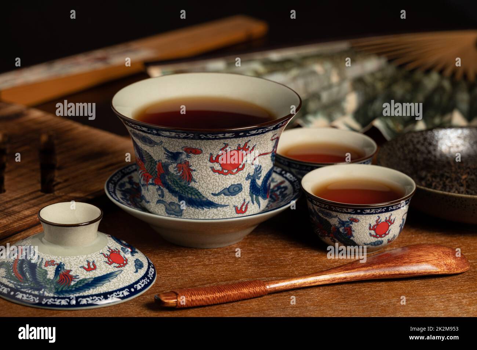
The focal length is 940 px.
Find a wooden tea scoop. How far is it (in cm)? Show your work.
Position in the image: (336, 275)
Edge pixels: (157, 301), (462, 256)
Size in the image = sqrt((462 - 157)**2 + (301 - 256)**2) = 308 px
Actual size ~ 16.2 cm
Distance from the camera = focal length * actual size / size in the image = 940 * 16.2 / 308 = 49.4 cm
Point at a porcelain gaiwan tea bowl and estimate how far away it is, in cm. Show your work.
Position in the image: (206, 153)
Edge pixels: (136, 153), (277, 140)
Size in the image = sqrt((277 - 136)**2 + (153 - 140)**2) = 142 px
Actual size ~ 7.6 cm
Distance from the camera = focal length * actual size / size in the image = 940 * 7.6 / 142 = 50.3 cm
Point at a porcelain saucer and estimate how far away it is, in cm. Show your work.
Position in the image: (200, 228)
Edge pixels: (113, 202), (293, 203)
Size in the image = sqrt((293 - 113)**2 + (203 - 202)**2) = 180 px
Actual size ~ 9.9 cm
Distance from the camera = focal length * actual size / size in the image = 940 * 9.9 / 180 = 51.7 cm
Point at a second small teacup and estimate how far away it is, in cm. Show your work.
Position in the image: (357, 216)
Edge pixels: (307, 200), (406, 210)
Size in the image = sqrt((406 - 307)**2 + (210 - 200)**2) = 100 px
Actual size ~ 5.4 cm
Distance from the camera = focal length * actual size / size in the image = 940 * 5.4 / 100 = 50.8 cm
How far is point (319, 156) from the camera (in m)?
0.59
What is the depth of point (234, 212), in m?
0.50
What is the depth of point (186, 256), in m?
0.52
